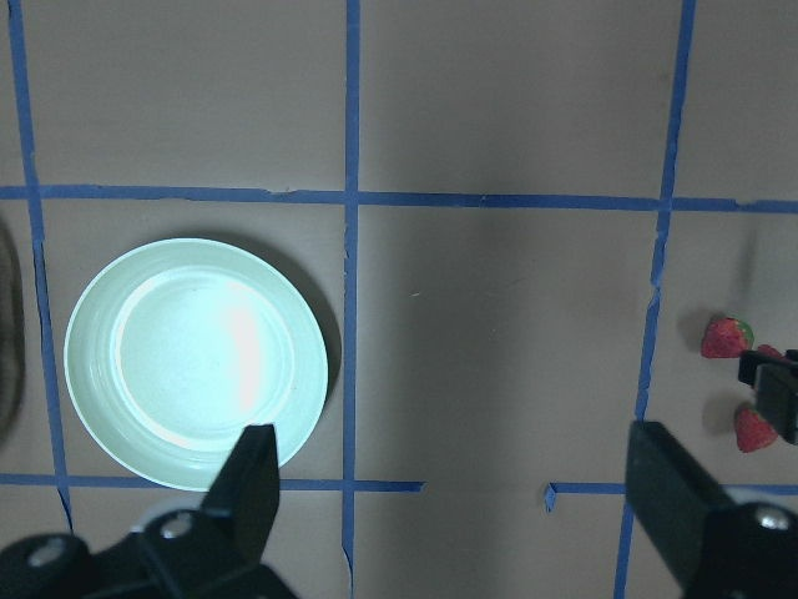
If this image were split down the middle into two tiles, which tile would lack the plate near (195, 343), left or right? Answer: Right
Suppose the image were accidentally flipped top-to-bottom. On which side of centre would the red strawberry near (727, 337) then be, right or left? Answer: Right
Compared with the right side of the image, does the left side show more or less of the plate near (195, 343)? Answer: More
